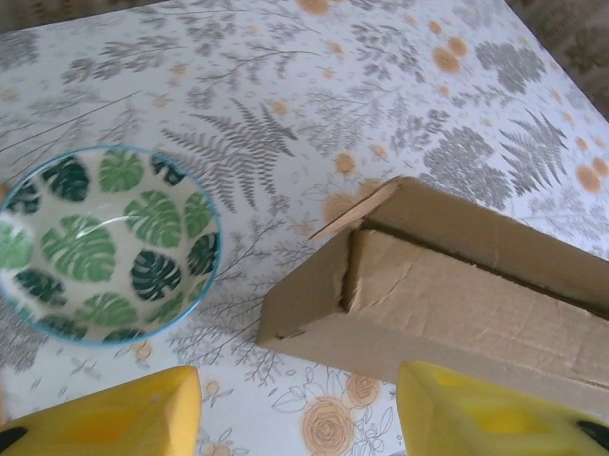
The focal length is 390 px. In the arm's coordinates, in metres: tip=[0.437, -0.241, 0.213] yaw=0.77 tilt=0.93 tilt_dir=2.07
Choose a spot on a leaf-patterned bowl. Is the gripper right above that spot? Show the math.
Leaf-patterned bowl: pixel (104, 245)
Spot straight below the gripper: (205, 407)
Offset right in the image ≈ -0.078 m
Offset up in the image ≈ 0.101 m
Image right, in the arm's axes = (cos(yaw), sin(yaw)) = (cos(0.77), sin(0.77)) = (0.718, 0.696)
Image up, in the arm's axes = (-sin(yaw), cos(yaw)) = (-0.696, 0.718)
Move = offset right × image right + offset up × image up = -0.078 × (0.718, 0.696) + 0.101 × (-0.696, 0.718) = (-0.126, 0.018) m
Target = tip + move = (0.437, -0.241) + (-0.126, 0.018) = (0.311, -0.223) m
Distance to move = √((-0.126)² + 0.018²) = 0.127 m
Lined up (within 0.02 m)? 0.127 ≥ 0.02, so no
